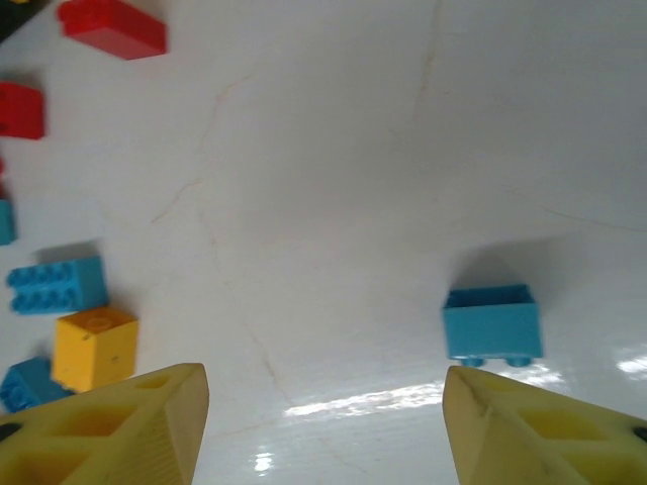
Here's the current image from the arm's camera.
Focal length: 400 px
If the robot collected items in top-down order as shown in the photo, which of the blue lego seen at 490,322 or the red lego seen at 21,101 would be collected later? the blue lego
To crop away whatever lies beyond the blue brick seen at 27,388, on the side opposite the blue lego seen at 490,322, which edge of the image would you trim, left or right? left
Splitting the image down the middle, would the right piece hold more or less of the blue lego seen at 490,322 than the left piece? more
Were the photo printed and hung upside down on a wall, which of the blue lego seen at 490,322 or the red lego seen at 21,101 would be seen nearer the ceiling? the blue lego
